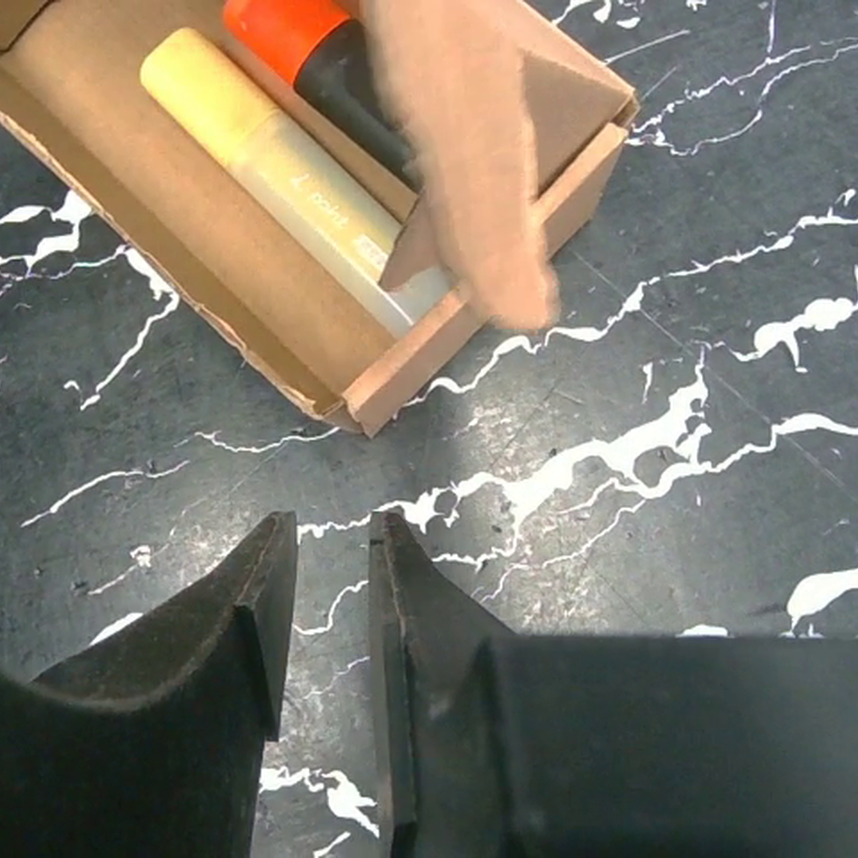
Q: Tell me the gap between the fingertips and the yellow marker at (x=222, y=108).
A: Around 5 in to the yellow marker at (x=222, y=108).
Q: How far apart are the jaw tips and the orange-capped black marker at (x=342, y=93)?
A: 5 in.
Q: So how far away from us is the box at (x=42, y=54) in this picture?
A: The camera is 10 in from the box at (x=42, y=54).
